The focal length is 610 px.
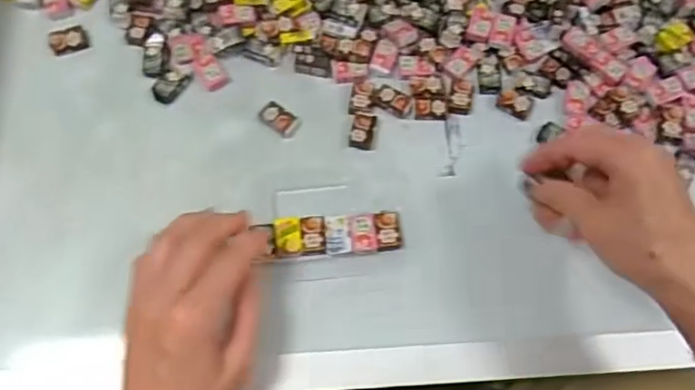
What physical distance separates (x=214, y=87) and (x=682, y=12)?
0.365 metres

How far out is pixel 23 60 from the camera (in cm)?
46.0

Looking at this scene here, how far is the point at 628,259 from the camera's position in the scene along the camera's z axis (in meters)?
0.329

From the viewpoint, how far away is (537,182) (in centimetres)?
38.4

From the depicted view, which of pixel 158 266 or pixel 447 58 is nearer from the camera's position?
pixel 158 266

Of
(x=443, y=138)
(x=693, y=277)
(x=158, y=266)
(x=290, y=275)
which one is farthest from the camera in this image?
(x=443, y=138)

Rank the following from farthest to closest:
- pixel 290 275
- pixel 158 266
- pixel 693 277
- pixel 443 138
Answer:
pixel 443 138, pixel 290 275, pixel 158 266, pixel 693 277

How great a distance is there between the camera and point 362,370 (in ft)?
1.271

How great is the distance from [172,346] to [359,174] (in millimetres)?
180

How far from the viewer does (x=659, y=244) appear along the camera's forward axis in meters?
0.319

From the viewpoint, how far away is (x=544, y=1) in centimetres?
47.3

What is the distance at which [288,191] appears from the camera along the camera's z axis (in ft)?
1.421

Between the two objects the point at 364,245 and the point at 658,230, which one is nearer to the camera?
the point at 658,230

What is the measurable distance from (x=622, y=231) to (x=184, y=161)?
29.0 centimetres

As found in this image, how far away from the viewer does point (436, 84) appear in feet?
1.500

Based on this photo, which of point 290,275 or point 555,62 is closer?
point 290,275

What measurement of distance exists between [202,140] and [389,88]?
0.468ft

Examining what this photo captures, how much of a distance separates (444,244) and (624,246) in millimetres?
126

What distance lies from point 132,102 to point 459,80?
9.58 inches

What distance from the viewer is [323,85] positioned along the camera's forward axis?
0.460 meters

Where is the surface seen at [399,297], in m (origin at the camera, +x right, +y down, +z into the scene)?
(0.035, 0.069, 0.407)

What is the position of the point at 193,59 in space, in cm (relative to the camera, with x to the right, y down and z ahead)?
(-11.5, -10.1, 45.7)

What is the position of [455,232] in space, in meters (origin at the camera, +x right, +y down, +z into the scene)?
(0.076, 0.026, 0.428)
